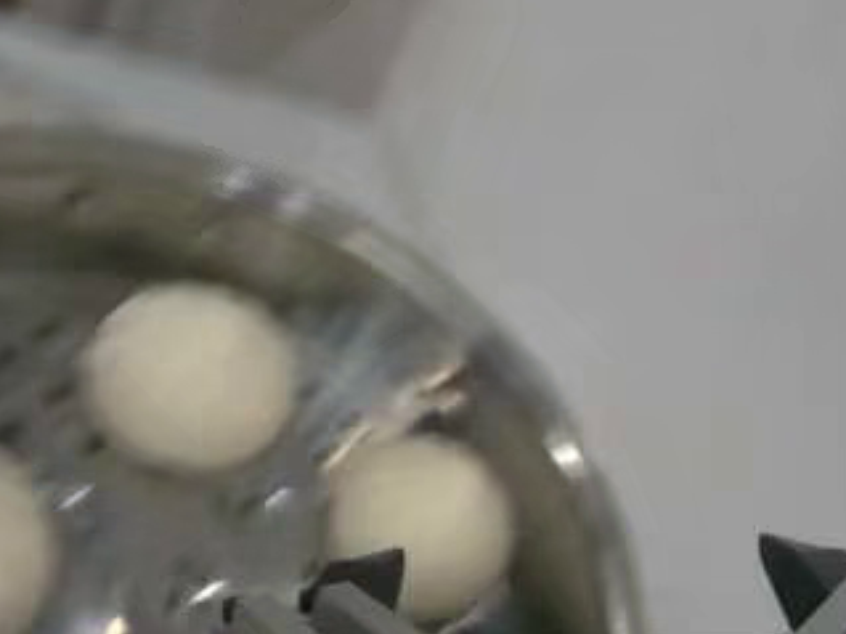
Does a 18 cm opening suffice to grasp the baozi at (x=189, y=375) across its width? Yes.
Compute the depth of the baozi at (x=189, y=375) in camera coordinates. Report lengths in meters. 0.314 m.
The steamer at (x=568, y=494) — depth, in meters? 0.361 m.
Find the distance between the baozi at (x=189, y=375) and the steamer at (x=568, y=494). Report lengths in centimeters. 15.4 cm.
